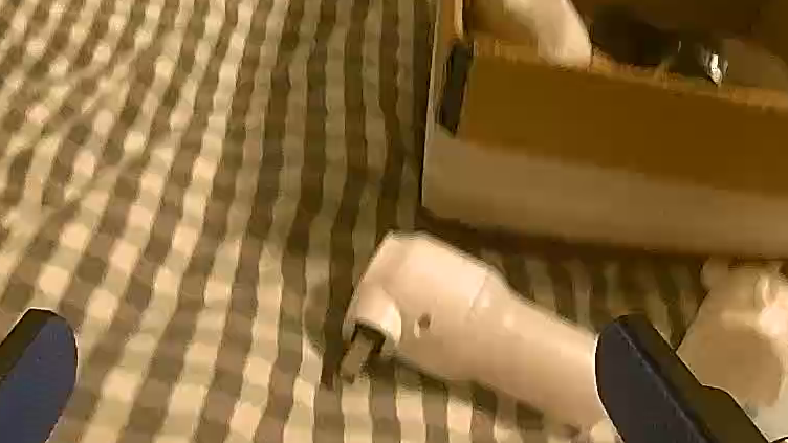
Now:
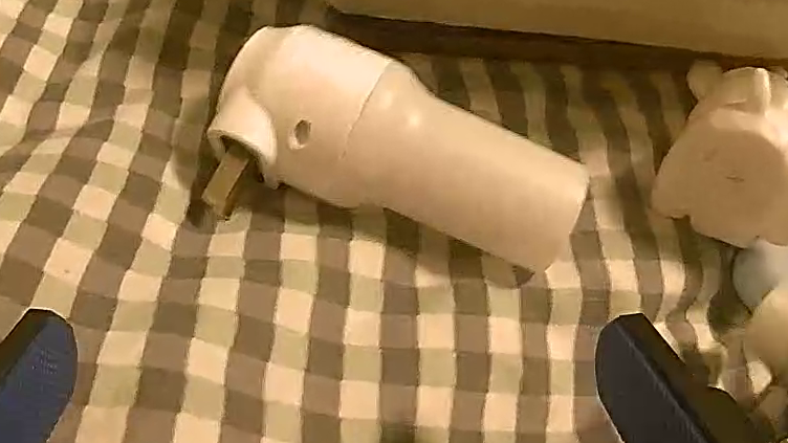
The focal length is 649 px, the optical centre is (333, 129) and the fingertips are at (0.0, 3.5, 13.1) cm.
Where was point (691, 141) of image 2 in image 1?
[703, 332]
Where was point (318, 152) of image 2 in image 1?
[431, 338]
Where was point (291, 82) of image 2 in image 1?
[418, 285]
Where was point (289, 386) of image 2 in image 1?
out of view
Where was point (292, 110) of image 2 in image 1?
[418, 307]
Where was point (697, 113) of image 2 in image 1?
[708, 306]
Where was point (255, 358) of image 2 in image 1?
out of view
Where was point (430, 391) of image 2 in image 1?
out of view
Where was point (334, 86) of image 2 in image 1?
[451, 290]
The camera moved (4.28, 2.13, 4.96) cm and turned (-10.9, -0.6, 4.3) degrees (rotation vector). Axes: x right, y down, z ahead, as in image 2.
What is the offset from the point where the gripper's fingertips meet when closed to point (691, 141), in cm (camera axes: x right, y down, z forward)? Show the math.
Same point in image 1: (703, 332)
Lens distortion: too large to triangulate
Estimated depth: about 17.5 cm
Right of the camera: about 10.8 cm
Down from the camera: about 0.4 cm
Offset = (right, down, depth) - fingertips = (10.8, 0.4, 17.5) - (0.0, 3.5, 13.1) = (10.8, -3.1, 4.4) cm
If I closed now, would that point be between the fingertips? no
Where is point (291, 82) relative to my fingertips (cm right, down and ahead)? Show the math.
Same point in image 1: (418, 285)
Lens distortion: small
With the camera's turn undone = (418, 285) rotated by (10.9, 0.6, -4.3) degrees = (429, 152)
Disparity in x = 429 - 291 = 138 px
Pixels from centre = 429 - 333 = 96 px
Depth = (focal length * move right - pixels from centre * move ahead) / disparity = (649 * 4.28 - 96 * 4.96) / 138 = (2777.72 - 476.16) / 138 = 2301.56 / 138 = 16.7 cm
Right of the camera = (x - centre x) * depth / focal length = (291 - 333) * 16.7 / 649 = -1.1 cm
Down from the camera = (y - centre y) * depth / focal length = (82 - 129) * 16.7 / 649 = -1.2 cm
Offset = (right, down, depth) - fingertips = (-1.1, -1.2, 16.7) - (0.0, 3.5, 13.1) = (-1.1, -4.7, 3.6) cm
If I closed now, would that point be between the fingertips? no
